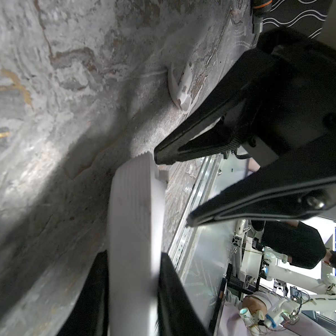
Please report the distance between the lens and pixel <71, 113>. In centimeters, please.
Approx. 8.2 centimeters.
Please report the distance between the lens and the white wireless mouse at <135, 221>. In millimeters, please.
Approx. 80 millimeters.
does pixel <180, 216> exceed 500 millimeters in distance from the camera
No.
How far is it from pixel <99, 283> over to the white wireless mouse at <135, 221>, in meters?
Approx. 0.026 meters.
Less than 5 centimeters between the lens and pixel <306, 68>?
No.
